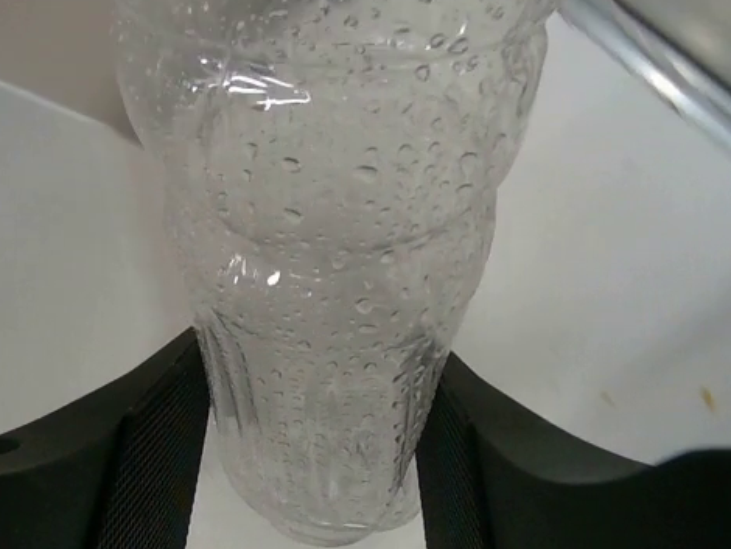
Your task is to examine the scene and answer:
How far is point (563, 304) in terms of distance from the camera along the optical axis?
459 millimetres

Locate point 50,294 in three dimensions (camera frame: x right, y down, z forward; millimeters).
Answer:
(-234, 15, 440)

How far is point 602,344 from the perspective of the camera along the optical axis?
1.461 ft

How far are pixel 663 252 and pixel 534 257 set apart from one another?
0.290ft

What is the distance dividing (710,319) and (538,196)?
0.146 m

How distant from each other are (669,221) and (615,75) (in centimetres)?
12.1

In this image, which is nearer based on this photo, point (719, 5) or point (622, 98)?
point (719, 5)

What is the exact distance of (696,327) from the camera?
0.426 meters

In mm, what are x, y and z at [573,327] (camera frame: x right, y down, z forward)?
(152, 39, 454)

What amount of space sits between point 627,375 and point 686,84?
0.727 ft

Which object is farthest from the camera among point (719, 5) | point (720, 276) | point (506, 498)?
point (720, 276)

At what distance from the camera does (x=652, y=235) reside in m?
0.444

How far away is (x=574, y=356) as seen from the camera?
1.478ft

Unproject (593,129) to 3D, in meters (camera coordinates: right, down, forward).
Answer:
(0.173, -0.110, 0.470)

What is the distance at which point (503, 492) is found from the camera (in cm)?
6.7

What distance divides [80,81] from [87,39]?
38 mm

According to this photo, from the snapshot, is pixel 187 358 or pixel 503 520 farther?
pixel 187 358

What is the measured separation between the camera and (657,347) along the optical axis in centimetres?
43.3

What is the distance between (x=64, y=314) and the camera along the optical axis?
0.438 meters

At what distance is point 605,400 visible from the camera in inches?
17.30

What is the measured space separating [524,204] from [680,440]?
199mm

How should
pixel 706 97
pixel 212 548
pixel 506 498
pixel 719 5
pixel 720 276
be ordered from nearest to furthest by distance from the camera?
pixel 506 498 → pixel 719 5 → pixel 720 276 → pixel 706 97 → pixel 212 548

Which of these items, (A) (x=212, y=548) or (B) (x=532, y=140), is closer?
(B) (x=532, y=140)
